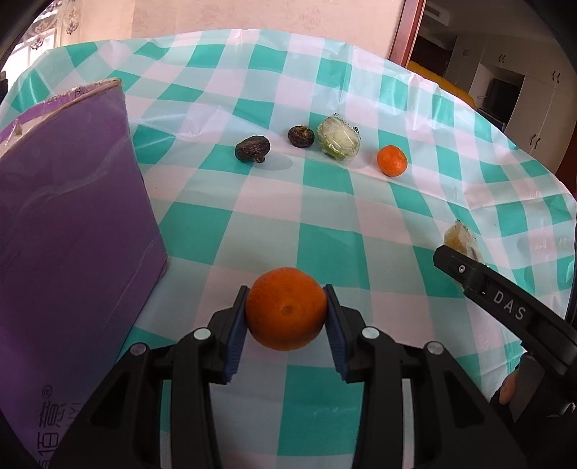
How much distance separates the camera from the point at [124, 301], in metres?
About 0.094 m from the camera.
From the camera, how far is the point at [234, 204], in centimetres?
That's 19.1 cm.
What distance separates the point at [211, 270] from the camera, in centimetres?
14.4 cm.
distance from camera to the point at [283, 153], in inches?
Looks like 10.4 in.
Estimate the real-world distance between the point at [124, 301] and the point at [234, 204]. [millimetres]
They're about 124 mm apart.
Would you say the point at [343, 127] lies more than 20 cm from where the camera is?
Yes.
